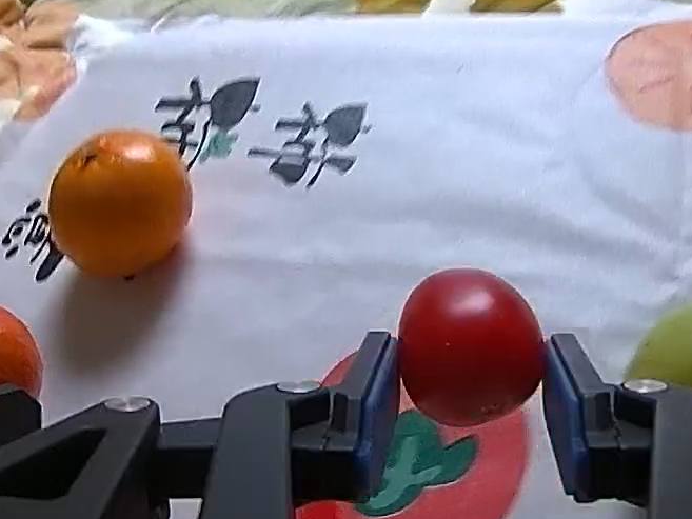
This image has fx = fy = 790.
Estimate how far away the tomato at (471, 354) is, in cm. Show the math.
Physical span ≈ 2.9 cm
Edge pixels: (469, 268), (473, 427)
Span in pixels = √((473 − 469)² + (427 − 268)²) = 159 px
Distance from the camera = focal length × physical span / span in pixels = 790 × 2.9 / 159 = 14.4 cm
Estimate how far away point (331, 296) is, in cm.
28.2
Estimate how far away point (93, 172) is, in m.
0.282
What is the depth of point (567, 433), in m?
0.106
